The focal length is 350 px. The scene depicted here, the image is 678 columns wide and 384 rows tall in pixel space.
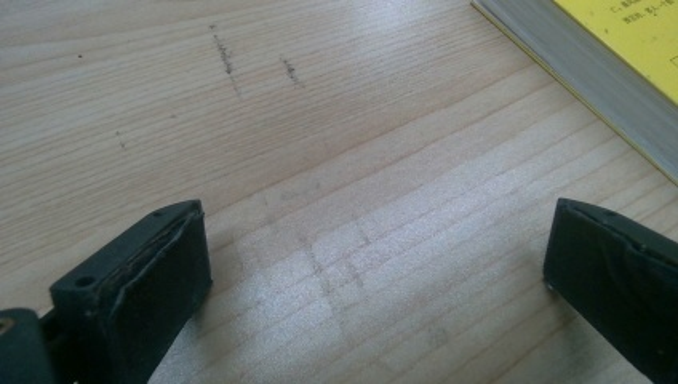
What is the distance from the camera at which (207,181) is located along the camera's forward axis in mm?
111

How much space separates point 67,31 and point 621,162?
0.705ft

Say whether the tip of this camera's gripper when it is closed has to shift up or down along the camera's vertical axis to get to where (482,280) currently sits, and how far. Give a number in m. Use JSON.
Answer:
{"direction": "down", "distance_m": 0.017}

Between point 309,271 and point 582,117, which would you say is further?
point 582,117

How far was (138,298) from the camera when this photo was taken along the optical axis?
0.197 feet

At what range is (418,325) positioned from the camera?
0.092m

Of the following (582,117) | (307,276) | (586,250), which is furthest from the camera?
(582,117)

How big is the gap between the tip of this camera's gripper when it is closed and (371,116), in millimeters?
35

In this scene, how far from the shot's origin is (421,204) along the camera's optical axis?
107 millimetres

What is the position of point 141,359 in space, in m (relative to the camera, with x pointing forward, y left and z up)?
(0.061, 0.035, -0.030)

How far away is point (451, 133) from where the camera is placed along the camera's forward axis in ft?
0.389

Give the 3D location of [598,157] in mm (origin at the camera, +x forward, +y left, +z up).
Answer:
(114, -86, 11)

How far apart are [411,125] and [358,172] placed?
2.6 cm

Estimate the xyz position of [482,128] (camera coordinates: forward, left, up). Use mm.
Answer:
(119, -49, 22)

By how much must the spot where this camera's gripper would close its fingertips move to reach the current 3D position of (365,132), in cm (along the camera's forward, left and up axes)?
(0.5, 0.1, 2.8)

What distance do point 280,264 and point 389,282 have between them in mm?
31

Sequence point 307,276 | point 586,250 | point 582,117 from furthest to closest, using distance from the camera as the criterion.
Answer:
1. point 582,117
2. point 307,276
3. point 586,250

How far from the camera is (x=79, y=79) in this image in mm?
131

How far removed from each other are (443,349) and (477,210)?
4.2cm

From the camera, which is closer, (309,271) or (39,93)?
(309,271)

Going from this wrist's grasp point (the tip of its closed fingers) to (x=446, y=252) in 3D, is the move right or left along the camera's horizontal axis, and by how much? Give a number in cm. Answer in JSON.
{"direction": "right", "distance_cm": 2.1}

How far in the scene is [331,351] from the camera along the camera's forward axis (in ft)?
0.292

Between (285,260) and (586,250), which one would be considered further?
(285,260)

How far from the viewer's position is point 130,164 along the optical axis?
0.114 m

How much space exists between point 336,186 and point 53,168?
9.4 cm

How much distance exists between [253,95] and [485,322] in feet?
0.344

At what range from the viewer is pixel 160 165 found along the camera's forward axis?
0.374 ft
